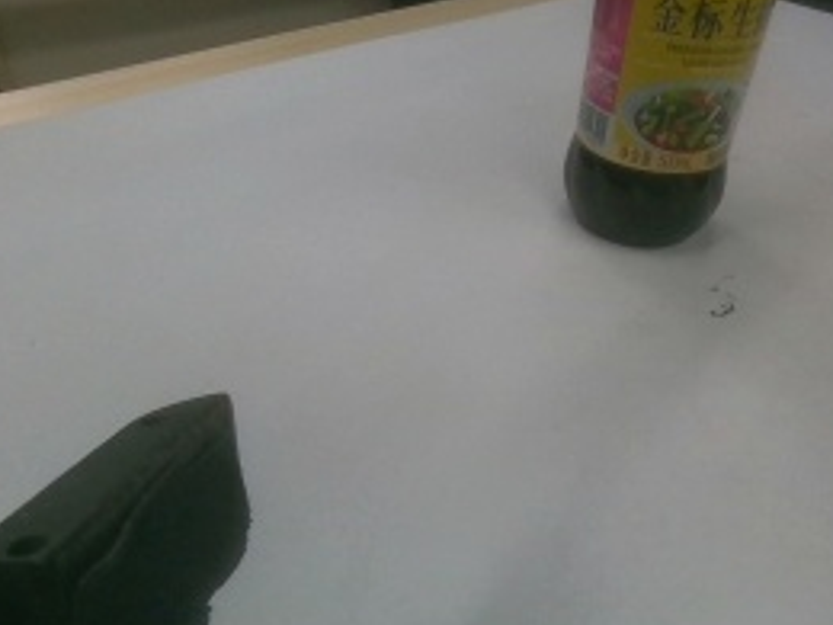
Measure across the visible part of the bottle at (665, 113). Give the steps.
Physical span ≈ 5.4 cm
Opposite edges: (582, 98), (730, 126)
Apparent span = sqrt((730 - 582)^2 + (126 - 98)^2) = 151 px
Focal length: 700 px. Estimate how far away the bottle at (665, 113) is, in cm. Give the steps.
Distance = focal length * physical span / apparent span = 700 * 5.4 / 151 = 25.0 cm
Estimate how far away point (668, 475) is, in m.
0.197
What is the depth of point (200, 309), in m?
0.238
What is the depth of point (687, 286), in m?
0.265
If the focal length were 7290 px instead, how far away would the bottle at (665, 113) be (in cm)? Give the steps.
Distance = focal length * physical span / apparent span = 7290 * 5.4 / 151 = 260.7 cm
